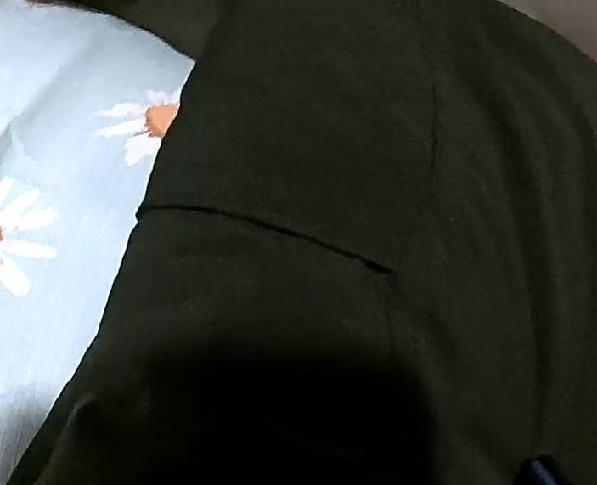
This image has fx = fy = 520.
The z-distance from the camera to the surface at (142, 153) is nineteen centimetres.
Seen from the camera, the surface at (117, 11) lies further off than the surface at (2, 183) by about ten centimetres.
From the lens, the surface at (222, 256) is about eleven centimetres away.
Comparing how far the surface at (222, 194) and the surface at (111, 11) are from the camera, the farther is the surface at (111, 11).
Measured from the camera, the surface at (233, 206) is eleven centimetres away.
